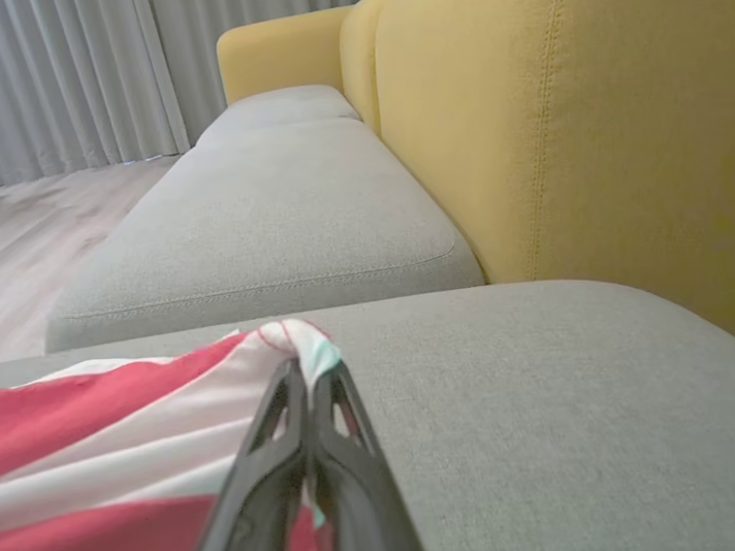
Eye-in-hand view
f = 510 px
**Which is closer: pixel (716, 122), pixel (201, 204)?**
pixel (716, 122)

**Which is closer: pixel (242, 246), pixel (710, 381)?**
pixel (710, 381)

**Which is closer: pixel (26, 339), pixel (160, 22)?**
pixel (26, 339)

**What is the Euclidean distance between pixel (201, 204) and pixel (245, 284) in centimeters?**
28.8 centimeters

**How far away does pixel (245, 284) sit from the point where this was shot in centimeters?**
59.7 centimeters

